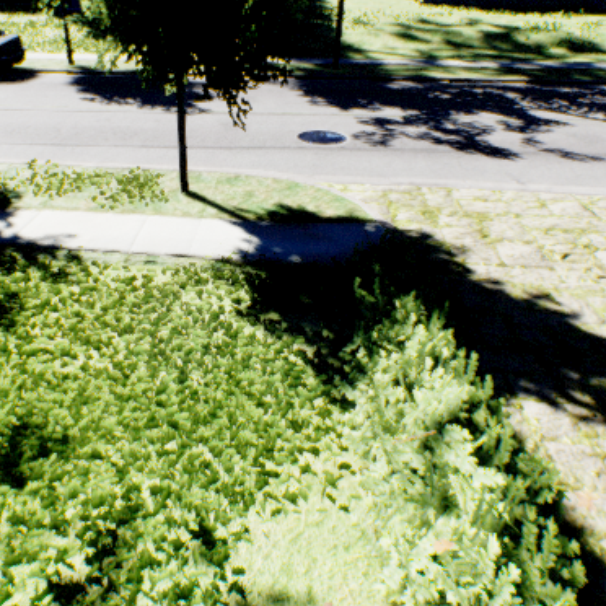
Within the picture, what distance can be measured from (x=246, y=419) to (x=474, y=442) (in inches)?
66.9

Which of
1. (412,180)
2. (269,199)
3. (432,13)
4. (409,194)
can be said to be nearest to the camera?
(269,199)

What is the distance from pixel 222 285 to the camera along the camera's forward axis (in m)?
6.31

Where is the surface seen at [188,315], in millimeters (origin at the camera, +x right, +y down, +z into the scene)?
(-1303, 116, 5805)

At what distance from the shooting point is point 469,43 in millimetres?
22341

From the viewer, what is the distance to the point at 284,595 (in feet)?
10.7

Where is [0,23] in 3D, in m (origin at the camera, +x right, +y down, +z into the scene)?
(-15.80, -14.60, 23.60)

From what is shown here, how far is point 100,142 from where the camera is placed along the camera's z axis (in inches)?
425

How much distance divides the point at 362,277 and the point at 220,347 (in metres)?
1.95

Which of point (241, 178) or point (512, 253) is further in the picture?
point (241, 178)

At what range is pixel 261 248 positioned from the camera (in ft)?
23.8

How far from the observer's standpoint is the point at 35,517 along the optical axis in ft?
10.8

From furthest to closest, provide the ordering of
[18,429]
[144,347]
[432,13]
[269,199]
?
[432,13], [269,199], [144,347], [18,429]

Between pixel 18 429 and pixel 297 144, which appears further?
pixel 297 144

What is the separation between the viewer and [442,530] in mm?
3506

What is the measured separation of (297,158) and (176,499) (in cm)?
808

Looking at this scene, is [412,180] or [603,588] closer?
[603,588]

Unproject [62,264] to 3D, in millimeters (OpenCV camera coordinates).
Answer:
(-3223, -512, 6612)

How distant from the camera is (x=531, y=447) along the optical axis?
4.63m

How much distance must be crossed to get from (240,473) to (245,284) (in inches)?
119

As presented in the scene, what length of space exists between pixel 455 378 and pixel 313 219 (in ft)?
13.6

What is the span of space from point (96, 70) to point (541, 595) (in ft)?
60.5

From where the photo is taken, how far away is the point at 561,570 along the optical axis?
3330 millimetres
